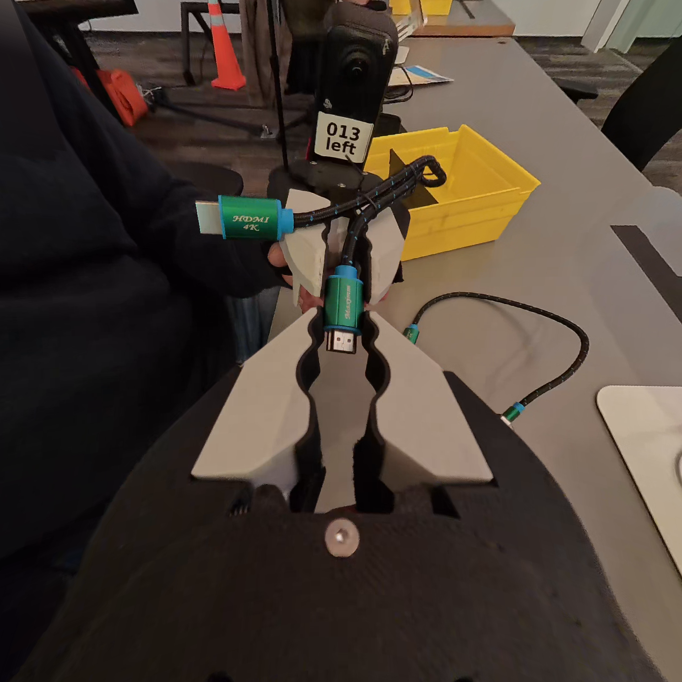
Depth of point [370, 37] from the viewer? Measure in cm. 15.9cm from the camera.
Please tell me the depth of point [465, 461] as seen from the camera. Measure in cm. I'd say 6.7cm.
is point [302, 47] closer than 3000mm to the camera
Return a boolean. True
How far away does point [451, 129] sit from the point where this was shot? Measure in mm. Its depth is about 763mm.
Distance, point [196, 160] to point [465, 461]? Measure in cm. Roughly 262.4cm.
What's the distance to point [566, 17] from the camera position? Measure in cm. It's 345.4cm away.
